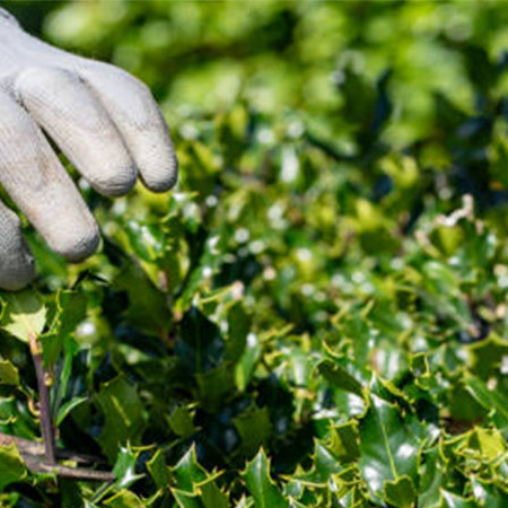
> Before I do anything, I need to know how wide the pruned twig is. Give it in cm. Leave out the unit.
0.4
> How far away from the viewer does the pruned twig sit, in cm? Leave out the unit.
65.4
